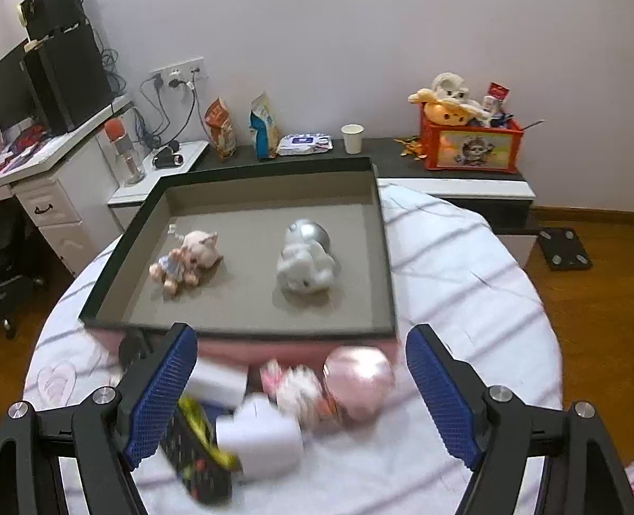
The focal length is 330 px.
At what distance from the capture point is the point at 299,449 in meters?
0.19

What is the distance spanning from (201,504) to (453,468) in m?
0.18

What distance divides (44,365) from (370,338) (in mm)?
354

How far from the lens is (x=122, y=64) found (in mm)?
1002

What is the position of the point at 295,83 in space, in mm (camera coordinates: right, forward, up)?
(-70, 1059, 618)

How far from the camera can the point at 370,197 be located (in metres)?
0.40

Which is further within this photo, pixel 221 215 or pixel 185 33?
pixel 185 33

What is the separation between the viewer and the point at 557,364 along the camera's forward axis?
229 millimetres

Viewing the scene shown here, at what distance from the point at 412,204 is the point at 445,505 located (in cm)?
32.5

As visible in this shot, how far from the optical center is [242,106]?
1.14 m

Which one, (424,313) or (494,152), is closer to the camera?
(424,313)

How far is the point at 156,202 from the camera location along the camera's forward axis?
1.274 ft

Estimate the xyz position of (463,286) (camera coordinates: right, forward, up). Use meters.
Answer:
(0.142, 0.296, -0.028)

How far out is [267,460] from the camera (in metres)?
0.19

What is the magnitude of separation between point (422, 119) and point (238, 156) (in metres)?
0.68

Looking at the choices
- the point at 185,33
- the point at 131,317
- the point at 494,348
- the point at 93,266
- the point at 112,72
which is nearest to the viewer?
the point at 494,348

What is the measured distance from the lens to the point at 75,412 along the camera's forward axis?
60 mm
